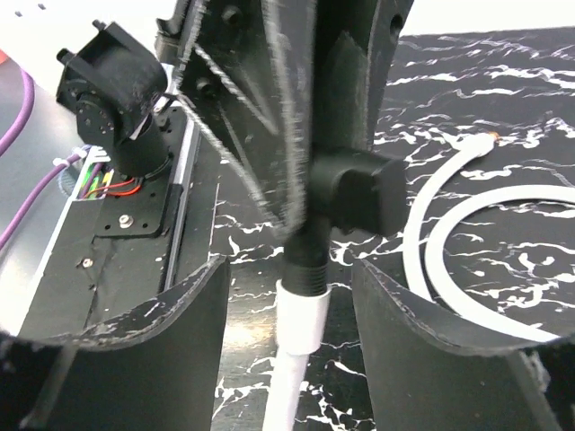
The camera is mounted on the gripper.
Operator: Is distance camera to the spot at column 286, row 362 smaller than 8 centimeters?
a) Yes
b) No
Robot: b) No
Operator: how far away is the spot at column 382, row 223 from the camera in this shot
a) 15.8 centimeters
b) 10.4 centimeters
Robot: b) 10.4 centimeters
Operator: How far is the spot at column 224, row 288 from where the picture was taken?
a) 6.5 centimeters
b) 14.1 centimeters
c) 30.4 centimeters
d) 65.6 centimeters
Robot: b) 14.1 centimeters
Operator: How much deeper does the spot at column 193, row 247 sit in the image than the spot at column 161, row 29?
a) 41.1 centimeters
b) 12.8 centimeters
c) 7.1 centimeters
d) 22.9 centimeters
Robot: d) 22.9 centimeters
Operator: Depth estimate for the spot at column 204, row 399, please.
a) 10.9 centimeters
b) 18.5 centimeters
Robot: a) 10.9 centimeters
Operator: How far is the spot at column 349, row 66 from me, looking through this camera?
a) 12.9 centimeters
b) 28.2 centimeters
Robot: a) 12.9 centimeters
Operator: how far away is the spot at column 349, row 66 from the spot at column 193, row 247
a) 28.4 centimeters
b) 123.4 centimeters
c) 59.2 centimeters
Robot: a) 28.4 centimeters
